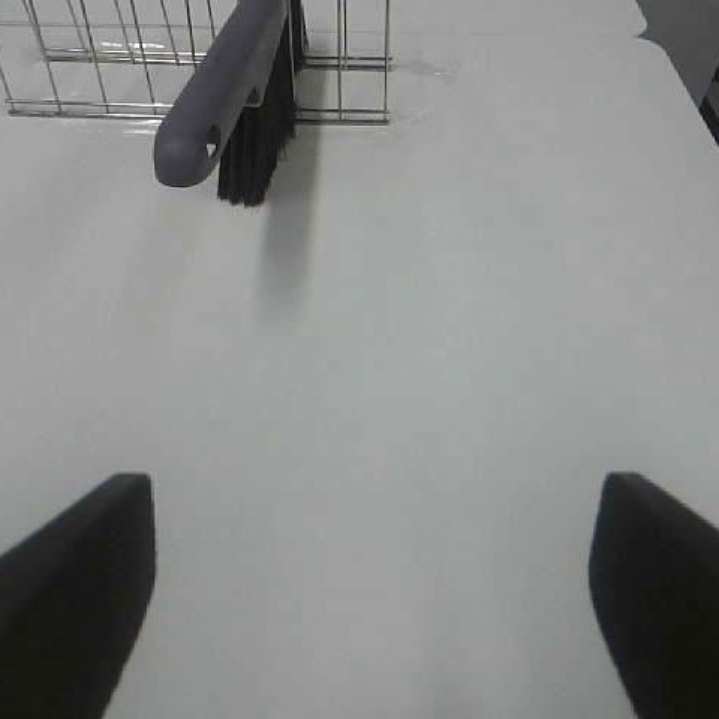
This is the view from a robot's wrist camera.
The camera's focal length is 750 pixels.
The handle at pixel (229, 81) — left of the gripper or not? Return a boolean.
true
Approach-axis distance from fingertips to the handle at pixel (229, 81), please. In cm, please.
32.8 centimeters more.
